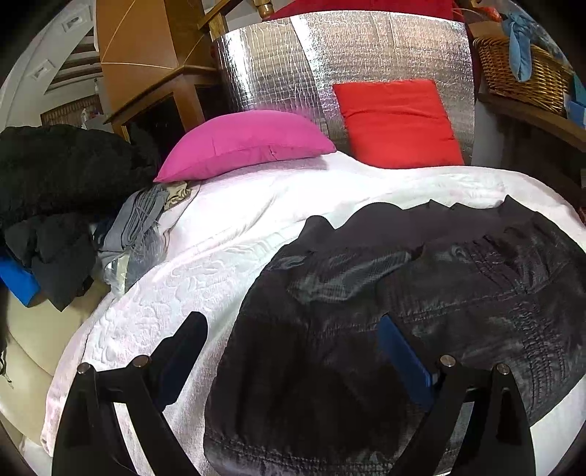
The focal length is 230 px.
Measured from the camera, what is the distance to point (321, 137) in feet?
1.54

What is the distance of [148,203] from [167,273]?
0.593 ft

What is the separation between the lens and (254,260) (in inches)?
14.60

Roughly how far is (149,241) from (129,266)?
0.08 meters

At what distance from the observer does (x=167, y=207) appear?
48.0 cm

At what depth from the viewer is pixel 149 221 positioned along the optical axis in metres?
0.43

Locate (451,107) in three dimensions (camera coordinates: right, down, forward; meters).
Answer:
(0.702, -0.629, 0.633)

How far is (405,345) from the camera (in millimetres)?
80

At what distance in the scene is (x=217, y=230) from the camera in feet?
1.60

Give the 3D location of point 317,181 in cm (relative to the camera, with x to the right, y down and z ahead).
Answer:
(6.0, -15.7, 47.9)

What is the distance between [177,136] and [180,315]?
0.67m

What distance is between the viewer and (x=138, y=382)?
0.05 m

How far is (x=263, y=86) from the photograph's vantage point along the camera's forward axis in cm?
71.6

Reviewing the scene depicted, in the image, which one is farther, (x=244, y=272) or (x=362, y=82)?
(x=362, y=82)

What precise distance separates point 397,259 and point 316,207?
0.27m

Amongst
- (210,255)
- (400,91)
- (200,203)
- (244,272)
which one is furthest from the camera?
(400,91)

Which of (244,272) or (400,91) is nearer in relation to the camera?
(244,272)

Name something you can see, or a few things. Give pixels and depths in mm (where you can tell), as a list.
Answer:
- red pillow [396, 121]: 625 mm
- pink pillow [241, 143]: 455 mm
- large dark shiny garment [421, 293]
- silver headboard [278, 69]: 669 mm
- white bedspread [219, 256]: 413 mm
- wicker basket [548, 83]
